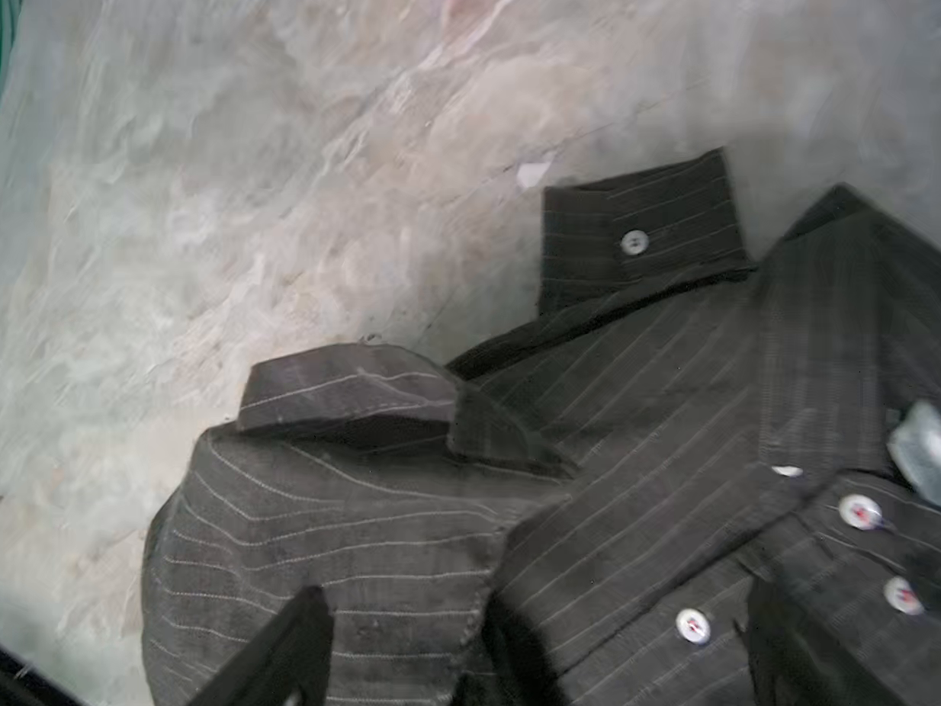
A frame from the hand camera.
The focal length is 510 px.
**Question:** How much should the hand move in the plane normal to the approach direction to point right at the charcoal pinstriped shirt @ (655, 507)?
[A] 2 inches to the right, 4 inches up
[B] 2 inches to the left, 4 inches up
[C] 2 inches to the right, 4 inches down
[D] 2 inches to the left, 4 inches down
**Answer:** [C]

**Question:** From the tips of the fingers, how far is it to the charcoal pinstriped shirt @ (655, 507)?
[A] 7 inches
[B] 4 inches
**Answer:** [A]

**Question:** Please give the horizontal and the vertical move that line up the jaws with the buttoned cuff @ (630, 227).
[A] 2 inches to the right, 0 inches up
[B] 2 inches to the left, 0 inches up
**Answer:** [A]

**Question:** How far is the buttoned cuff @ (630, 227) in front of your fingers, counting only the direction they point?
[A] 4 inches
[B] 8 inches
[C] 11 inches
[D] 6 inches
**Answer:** [B]

